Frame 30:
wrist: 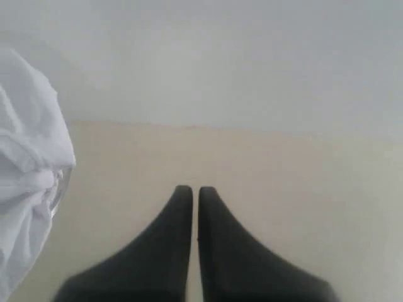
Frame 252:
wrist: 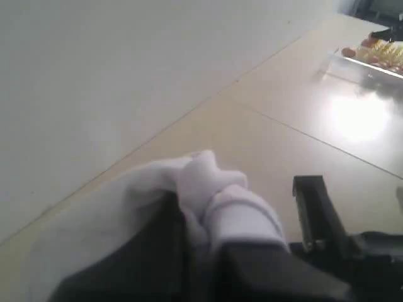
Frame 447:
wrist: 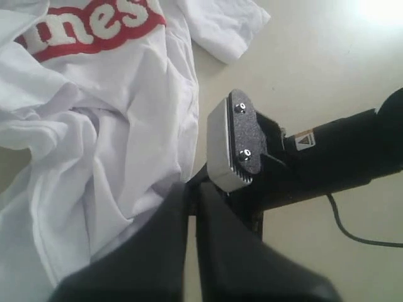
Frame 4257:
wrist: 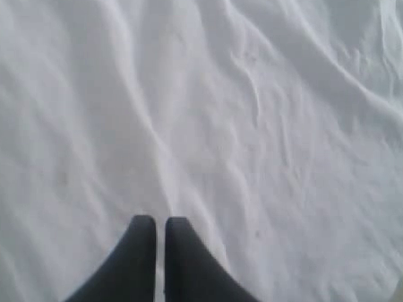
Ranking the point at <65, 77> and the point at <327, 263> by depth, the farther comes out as the point at <327, 263>.
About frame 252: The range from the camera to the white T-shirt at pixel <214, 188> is 104 mm.
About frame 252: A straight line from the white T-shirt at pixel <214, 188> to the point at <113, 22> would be 464 mm long.
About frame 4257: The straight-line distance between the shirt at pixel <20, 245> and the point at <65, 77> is 82 mm.
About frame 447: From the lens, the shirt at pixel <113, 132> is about 331 mm away.
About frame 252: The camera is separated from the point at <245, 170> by 708 mm.
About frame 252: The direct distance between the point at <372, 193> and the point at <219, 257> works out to 734 mm.
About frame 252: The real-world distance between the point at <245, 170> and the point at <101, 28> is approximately 420 mm.
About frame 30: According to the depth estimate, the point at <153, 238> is 75 mm from the camera.
